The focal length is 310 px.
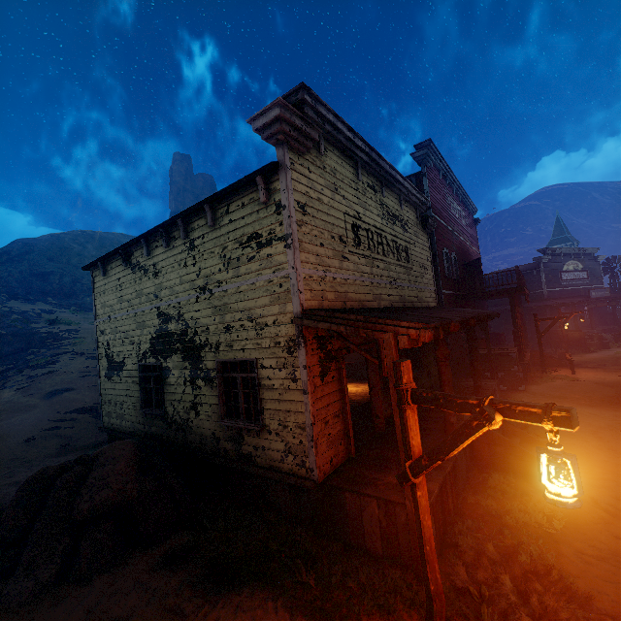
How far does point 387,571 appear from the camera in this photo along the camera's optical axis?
15.7 feet

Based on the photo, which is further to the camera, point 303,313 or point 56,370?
point 56,370

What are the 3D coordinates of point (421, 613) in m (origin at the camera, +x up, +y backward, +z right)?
(-3.98, -4.07, 1.46)

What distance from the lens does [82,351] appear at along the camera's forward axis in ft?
77.5

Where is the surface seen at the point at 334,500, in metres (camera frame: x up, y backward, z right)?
(-3.41, -5.59, 0.43)

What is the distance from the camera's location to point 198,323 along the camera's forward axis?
7.96m

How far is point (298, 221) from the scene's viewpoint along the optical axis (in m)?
6.32

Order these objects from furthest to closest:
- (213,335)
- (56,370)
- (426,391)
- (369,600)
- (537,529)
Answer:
(56,370) > (213,335) > (537,529) > (369,600) > (426,391)

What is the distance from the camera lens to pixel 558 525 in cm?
538

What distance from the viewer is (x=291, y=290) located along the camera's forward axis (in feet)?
19.9

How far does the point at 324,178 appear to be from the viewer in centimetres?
735

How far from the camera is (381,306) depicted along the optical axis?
9094 mm

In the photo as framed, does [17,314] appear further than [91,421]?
Yes

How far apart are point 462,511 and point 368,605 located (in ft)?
9.25

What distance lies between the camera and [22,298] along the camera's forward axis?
3450 cm

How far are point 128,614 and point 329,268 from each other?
673 cm

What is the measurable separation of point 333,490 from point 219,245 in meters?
5.74

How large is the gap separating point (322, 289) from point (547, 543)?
19.0ft

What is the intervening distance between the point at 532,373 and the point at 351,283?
599 inches

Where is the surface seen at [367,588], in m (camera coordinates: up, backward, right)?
(-3.96, -4.43, 0.81)

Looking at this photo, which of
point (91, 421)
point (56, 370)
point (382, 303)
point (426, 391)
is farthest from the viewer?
point (56, 370)

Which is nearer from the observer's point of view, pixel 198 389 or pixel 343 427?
pixel 343 427

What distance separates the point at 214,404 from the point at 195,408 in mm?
848
